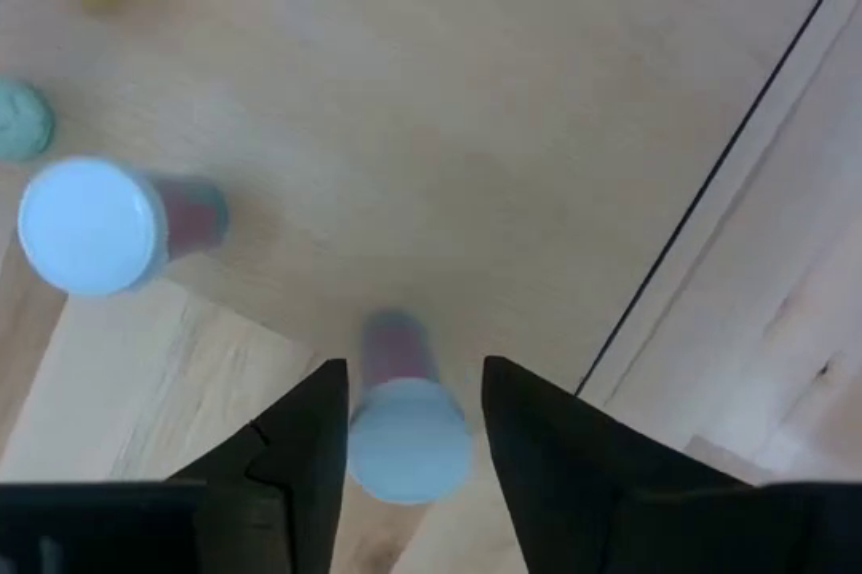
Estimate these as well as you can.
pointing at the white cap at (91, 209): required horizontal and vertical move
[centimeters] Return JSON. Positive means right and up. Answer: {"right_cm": -6, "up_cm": 4}
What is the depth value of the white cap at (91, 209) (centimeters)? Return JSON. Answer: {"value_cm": 9}
